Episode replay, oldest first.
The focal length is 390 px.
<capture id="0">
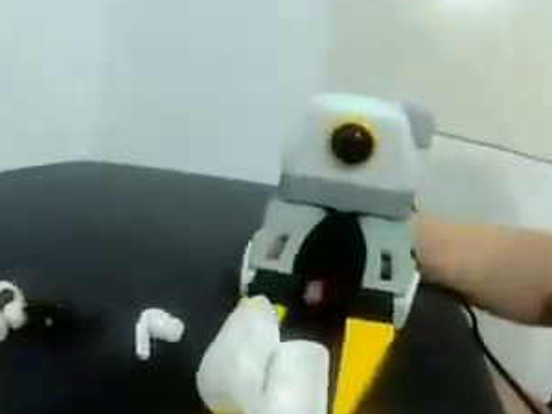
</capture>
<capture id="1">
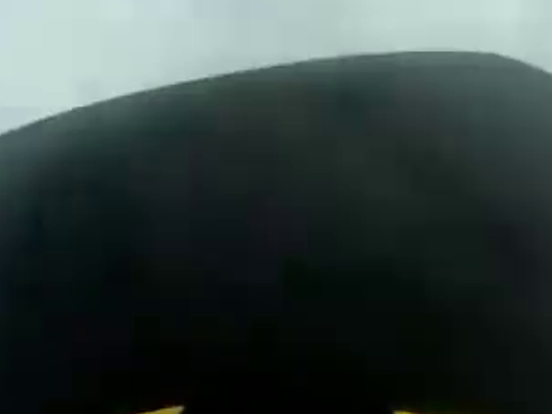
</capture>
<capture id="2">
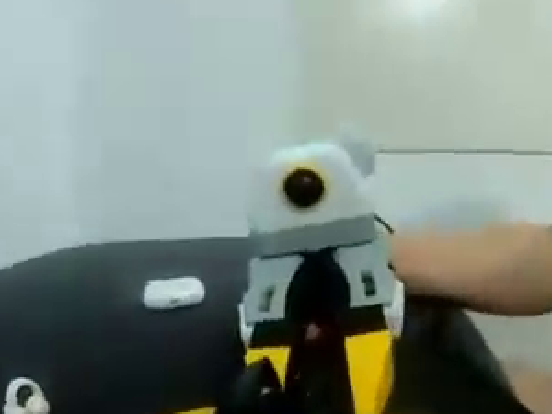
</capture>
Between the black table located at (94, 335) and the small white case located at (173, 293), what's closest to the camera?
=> black table
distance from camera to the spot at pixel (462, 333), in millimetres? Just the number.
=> 237
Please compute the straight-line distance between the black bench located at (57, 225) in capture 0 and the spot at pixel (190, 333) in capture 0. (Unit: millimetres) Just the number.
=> 221
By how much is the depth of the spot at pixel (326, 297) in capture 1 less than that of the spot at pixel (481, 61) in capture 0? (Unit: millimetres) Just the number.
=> 440
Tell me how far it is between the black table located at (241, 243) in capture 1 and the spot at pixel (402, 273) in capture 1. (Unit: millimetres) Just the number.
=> 78
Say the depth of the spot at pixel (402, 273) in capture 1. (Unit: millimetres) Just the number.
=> 171
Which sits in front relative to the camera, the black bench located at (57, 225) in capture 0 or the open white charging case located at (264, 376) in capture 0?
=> open white charging case
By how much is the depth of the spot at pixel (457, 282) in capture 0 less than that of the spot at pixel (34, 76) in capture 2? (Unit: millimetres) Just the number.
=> 361
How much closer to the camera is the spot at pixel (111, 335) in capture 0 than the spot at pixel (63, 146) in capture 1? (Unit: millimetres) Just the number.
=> 110
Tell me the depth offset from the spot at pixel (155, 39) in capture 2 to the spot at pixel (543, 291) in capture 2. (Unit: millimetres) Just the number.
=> -446
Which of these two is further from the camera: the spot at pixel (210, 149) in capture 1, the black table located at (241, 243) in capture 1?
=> spot at pixel (210, 149) in capture 1
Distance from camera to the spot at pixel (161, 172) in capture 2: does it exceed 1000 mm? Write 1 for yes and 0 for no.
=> 0
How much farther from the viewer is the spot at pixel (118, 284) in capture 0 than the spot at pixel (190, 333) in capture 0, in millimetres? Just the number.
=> 44
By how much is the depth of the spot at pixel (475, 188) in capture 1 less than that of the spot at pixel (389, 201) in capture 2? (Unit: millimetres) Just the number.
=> 459
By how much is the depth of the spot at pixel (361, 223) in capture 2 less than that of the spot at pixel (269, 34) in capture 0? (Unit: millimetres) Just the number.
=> 445
